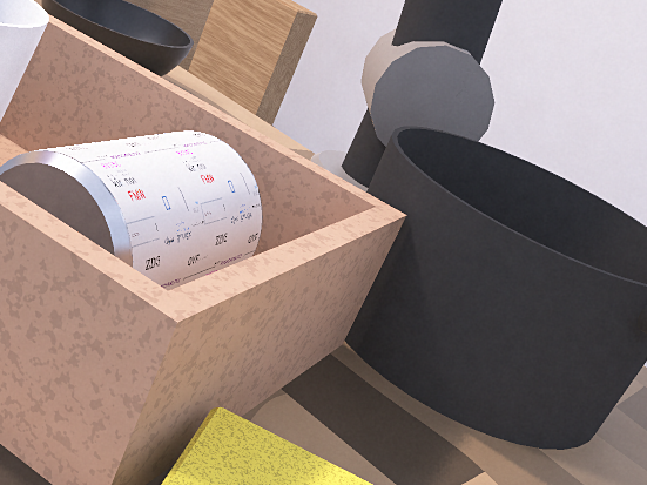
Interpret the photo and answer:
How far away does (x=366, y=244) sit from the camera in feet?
1.30

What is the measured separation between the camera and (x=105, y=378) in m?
0.27

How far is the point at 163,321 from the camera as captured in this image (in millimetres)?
256

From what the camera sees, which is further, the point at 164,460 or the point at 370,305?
the point at 370,305

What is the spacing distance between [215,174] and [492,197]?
0.773 feet

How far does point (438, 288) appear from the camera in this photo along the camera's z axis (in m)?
0.42

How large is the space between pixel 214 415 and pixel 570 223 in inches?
12.55

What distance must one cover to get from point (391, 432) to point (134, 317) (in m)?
0.18

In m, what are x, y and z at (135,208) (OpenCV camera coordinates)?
(-0.068, -0.012, 0.327)

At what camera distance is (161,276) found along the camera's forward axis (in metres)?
0.34

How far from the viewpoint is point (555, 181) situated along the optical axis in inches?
21.96

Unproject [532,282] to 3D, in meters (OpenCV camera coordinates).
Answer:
(0.091, 0.018, 0.408)

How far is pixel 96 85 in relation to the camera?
47.7 centimetres

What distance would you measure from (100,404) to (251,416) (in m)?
0.11

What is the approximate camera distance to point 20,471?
28.3 cm

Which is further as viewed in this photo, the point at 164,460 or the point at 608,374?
the point at 608,374
